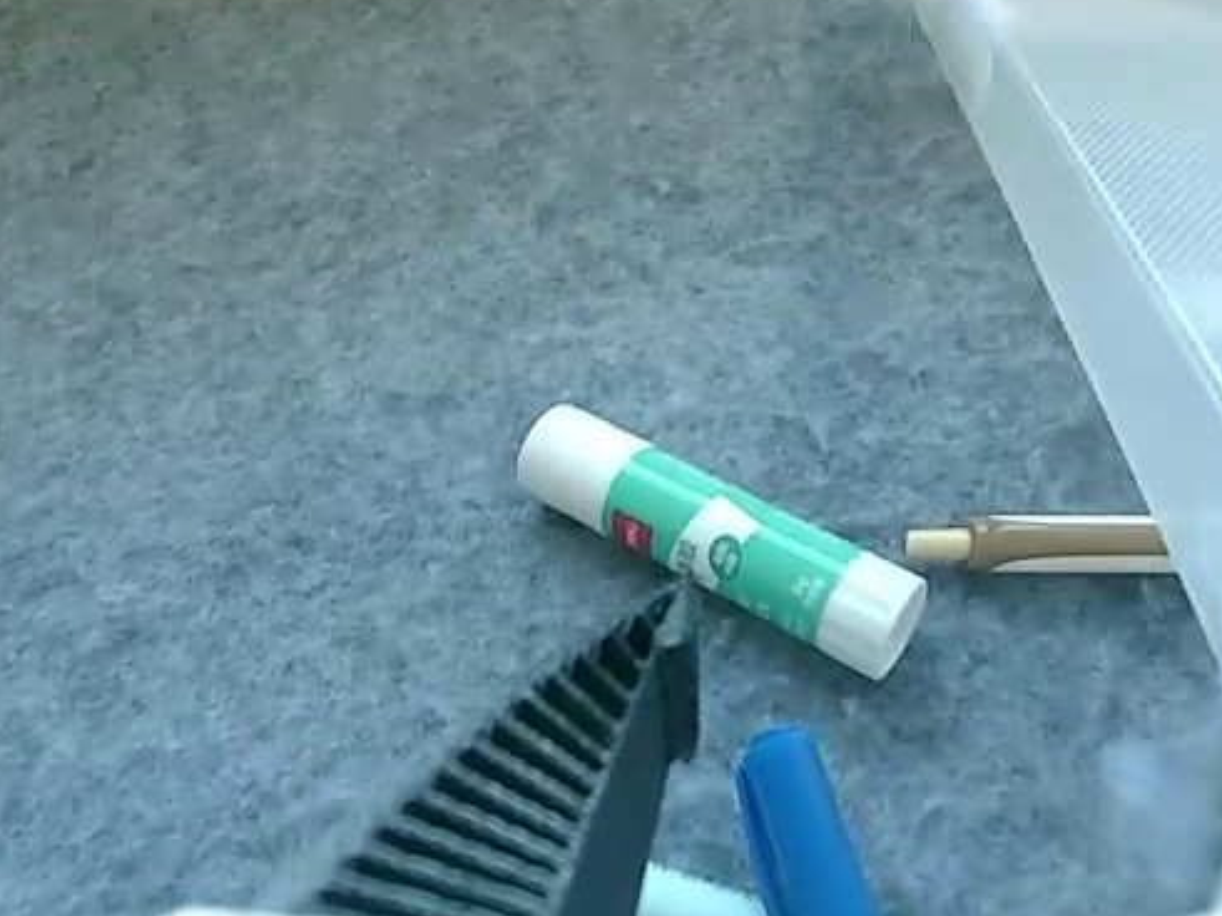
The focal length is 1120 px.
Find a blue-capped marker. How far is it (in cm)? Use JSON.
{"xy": [805, 864], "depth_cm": 16.7}
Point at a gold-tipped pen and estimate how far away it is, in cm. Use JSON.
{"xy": [1041, 548], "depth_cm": 20.9}
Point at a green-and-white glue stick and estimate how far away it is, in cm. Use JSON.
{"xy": [718, 543], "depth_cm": 20.7}
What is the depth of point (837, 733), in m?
0.201
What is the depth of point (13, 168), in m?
0.315
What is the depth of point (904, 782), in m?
0.194
